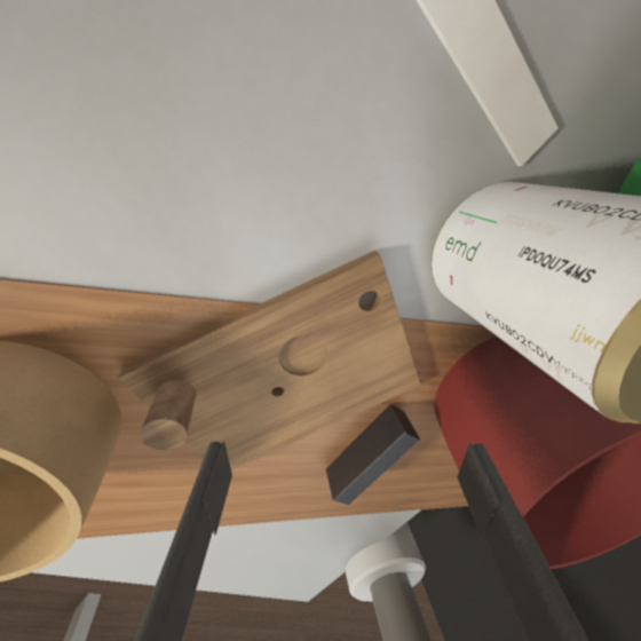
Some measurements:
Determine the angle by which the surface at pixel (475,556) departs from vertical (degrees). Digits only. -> 0
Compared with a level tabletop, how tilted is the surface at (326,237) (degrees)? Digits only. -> 0
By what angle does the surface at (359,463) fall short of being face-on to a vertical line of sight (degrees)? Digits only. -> 90
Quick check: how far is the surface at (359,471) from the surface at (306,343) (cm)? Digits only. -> 11
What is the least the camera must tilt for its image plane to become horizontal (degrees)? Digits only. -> 31
